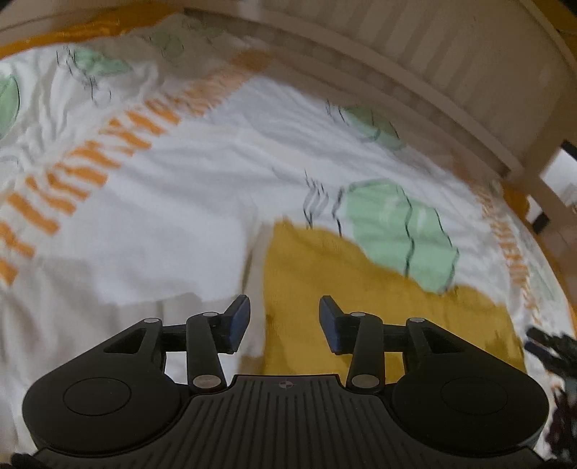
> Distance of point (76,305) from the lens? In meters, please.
0.146 m
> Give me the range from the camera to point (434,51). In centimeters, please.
76.4 cm
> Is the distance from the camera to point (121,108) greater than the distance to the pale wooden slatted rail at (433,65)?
no
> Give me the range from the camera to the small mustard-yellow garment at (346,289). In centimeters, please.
26.3 cm
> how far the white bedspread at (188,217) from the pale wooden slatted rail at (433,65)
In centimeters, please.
114.6 cm
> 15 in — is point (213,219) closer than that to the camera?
yes
